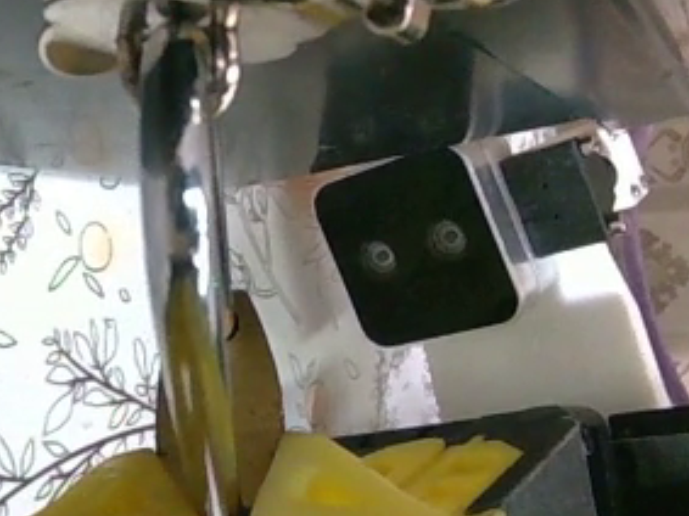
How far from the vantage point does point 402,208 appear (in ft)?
0.692

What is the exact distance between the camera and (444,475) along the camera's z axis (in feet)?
0.568

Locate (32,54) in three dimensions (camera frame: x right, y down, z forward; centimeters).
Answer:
(-3.2, -2.1, 9.2)

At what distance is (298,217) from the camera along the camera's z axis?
24.1 cm

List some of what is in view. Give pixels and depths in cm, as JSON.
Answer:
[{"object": "padlock", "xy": [215, 412], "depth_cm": 7.9}, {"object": "metal clasp", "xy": [164, 20], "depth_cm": 7.4}]

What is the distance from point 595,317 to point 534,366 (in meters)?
0.017

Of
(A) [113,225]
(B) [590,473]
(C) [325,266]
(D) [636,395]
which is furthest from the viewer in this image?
(C) [325,266]

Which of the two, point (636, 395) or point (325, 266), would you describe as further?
point (325, 266)

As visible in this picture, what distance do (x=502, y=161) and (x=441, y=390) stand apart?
5.9 cm

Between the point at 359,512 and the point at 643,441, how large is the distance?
0.439ft

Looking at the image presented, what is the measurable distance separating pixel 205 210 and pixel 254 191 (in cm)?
14.5

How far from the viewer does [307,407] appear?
237mm

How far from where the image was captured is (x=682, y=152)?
0.599m

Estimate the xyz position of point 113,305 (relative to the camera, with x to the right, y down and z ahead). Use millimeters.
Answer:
(-42, 8, 168)

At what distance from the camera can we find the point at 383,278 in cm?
21.9

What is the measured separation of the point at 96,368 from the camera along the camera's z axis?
0.533 ft

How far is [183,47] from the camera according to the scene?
0.072 m

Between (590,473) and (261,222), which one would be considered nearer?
(590,473)
